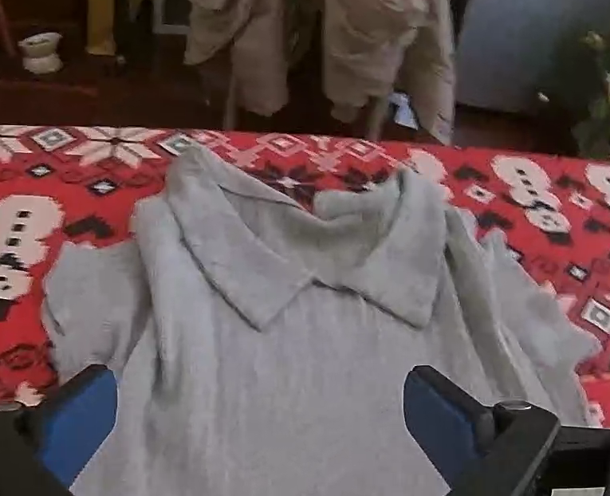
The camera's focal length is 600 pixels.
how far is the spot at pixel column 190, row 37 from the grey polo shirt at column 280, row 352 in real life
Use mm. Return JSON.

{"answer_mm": 1086}

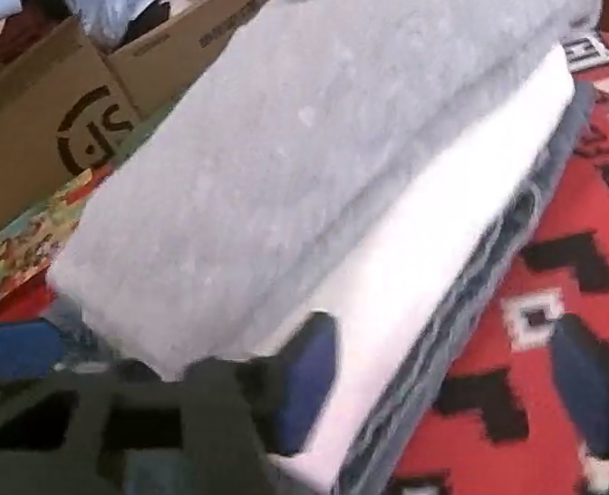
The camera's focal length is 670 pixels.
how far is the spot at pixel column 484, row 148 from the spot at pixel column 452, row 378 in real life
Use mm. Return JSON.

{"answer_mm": 96}

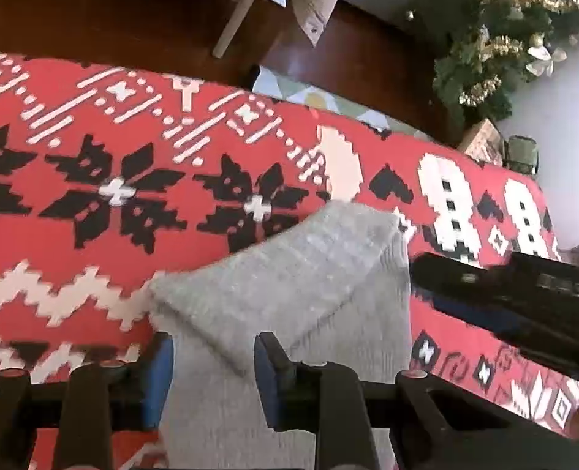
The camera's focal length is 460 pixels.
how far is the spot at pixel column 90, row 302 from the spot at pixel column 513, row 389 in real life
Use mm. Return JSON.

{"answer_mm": 328}

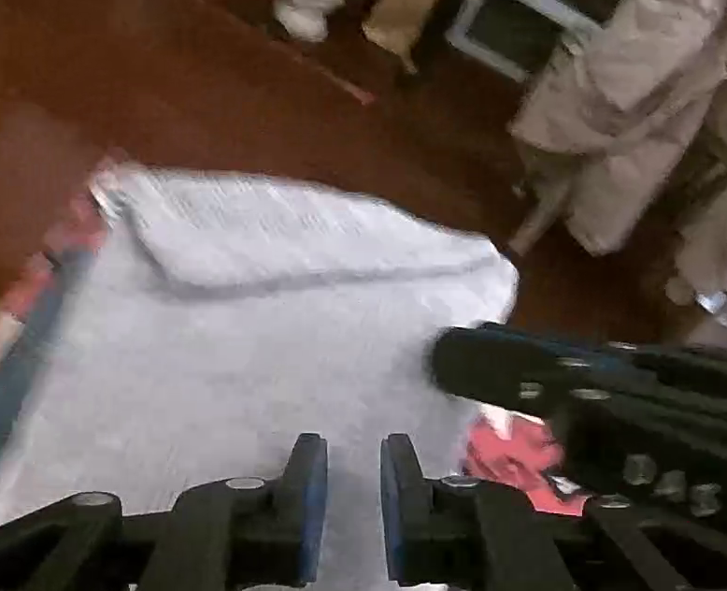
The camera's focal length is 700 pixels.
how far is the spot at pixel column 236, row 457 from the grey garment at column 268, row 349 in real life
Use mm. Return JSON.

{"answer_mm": 35}

